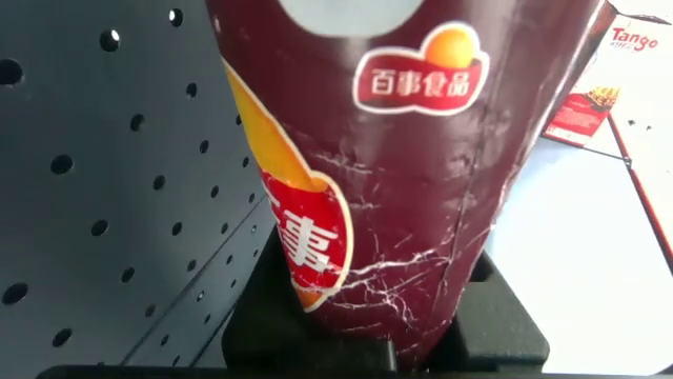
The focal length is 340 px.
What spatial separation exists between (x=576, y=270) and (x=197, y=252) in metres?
0.274

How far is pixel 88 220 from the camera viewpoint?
10.1 cm

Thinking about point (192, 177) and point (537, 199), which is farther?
point (537, 199)

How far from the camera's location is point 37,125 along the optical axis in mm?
80

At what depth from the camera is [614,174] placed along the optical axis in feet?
1.239

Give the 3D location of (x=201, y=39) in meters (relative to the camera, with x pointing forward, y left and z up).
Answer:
(0.119, 0.047, 0.054)

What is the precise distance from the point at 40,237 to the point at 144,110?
0.148 feet

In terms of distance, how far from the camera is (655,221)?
0.317 metres

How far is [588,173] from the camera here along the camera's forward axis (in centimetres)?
37.3

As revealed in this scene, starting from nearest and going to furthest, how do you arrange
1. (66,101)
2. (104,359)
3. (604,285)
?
(66,101) < (104,359) < (604,285)

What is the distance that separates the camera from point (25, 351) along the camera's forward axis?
0.095 metres

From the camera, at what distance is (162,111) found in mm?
113

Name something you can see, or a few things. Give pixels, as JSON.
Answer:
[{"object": "held chip can", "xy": [400, 180]}]

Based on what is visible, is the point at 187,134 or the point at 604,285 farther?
the point at 604,285

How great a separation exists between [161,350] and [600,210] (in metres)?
0.379

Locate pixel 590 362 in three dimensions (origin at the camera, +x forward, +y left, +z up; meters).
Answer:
(0.206, -0.154, -0.102)

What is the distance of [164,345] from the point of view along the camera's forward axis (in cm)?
15.6

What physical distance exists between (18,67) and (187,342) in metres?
0.144
